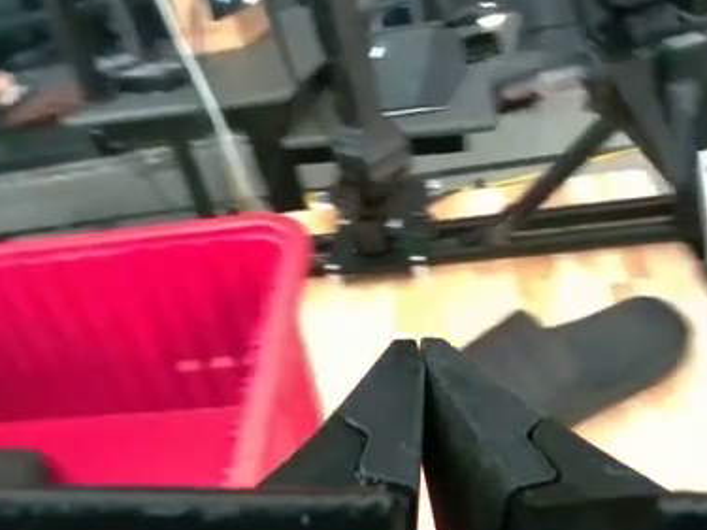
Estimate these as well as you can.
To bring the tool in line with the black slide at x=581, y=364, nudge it right.
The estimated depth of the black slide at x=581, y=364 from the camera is 19.7 inches.
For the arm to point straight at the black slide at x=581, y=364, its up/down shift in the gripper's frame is 7.4 inches down.
